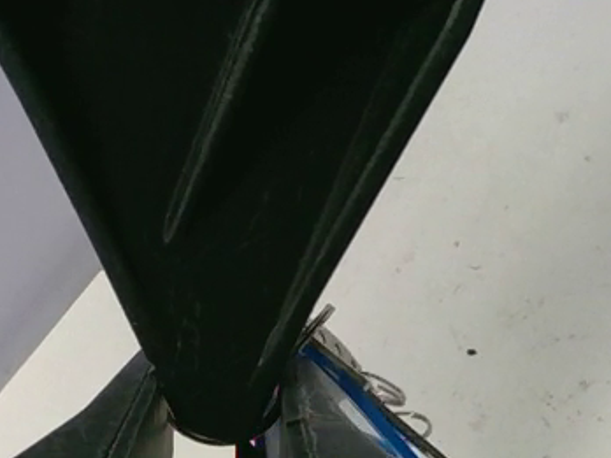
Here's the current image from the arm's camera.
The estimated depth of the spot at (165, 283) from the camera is 4 inches.
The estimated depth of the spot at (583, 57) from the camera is 25 inches.
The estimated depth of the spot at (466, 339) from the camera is 19 inches.
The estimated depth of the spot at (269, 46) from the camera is 4 inches.
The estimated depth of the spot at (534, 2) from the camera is 28 inches.
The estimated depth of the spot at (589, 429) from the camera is 16 inches.
